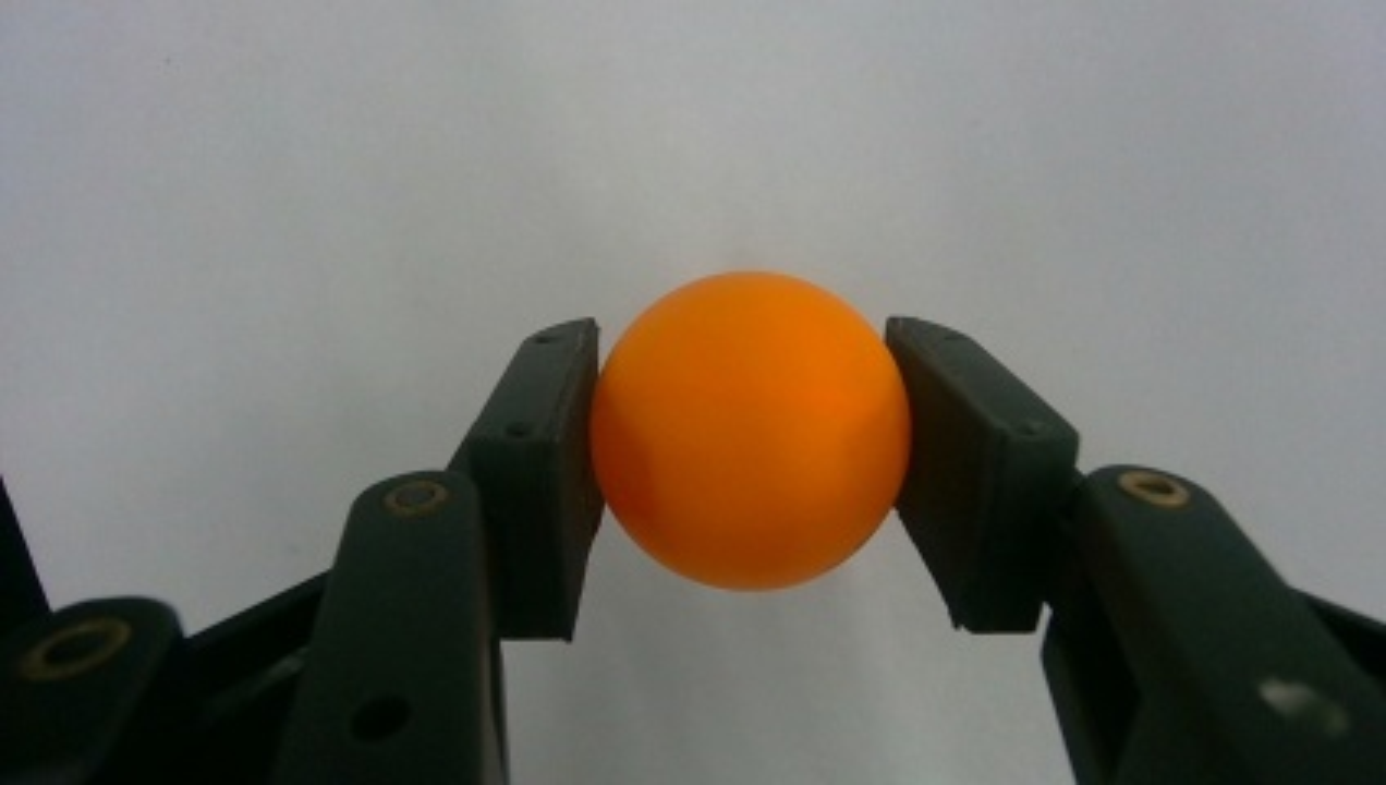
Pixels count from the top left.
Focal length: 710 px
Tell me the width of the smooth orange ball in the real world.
4.2 cm

